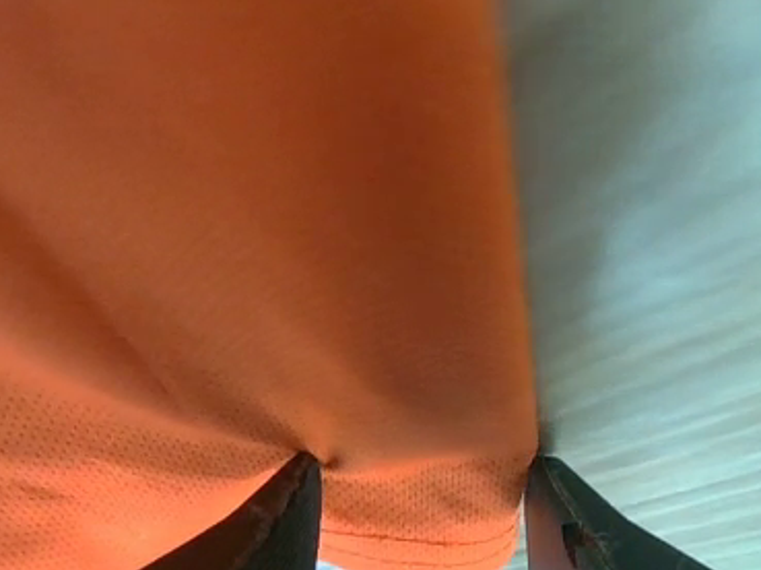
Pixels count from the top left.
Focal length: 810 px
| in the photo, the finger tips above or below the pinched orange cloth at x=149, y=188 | below |
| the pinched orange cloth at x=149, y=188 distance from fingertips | 8.1 cm |
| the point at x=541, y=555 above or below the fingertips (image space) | below |
